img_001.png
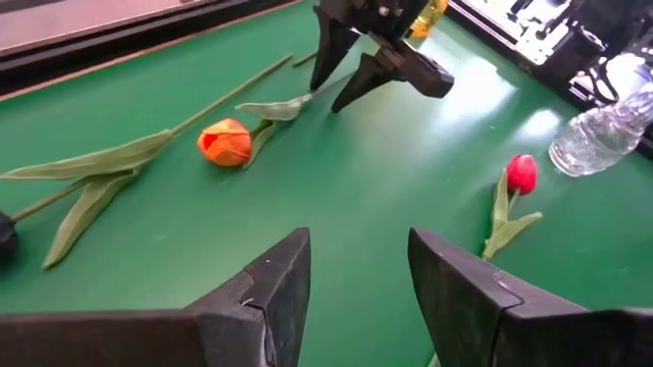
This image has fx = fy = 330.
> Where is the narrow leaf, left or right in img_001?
left
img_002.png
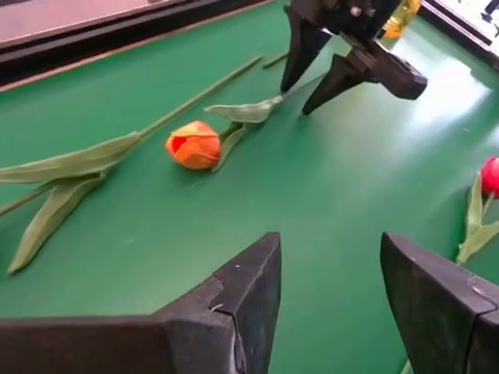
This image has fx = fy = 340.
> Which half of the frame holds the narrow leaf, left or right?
left
